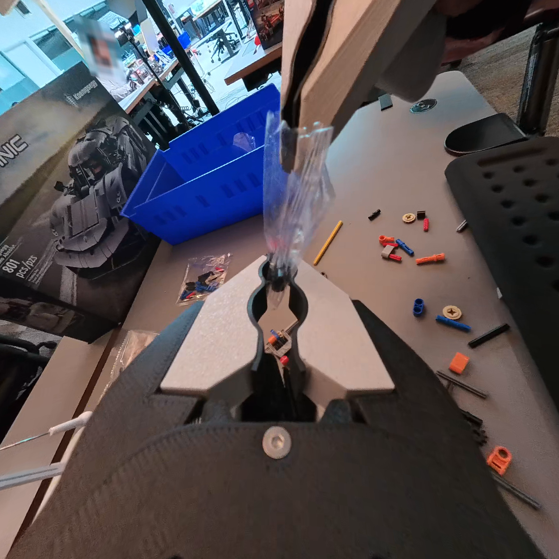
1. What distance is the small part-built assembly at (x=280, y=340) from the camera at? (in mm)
About 250 mm
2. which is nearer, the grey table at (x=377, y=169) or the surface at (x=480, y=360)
The surface at (x=480, y=360)
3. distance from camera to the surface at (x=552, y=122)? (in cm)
About 105.4 cm
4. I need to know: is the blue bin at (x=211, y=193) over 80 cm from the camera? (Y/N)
N
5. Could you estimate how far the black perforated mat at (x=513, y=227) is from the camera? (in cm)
About 19.7 cm
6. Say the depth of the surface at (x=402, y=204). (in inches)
About 11.2 in
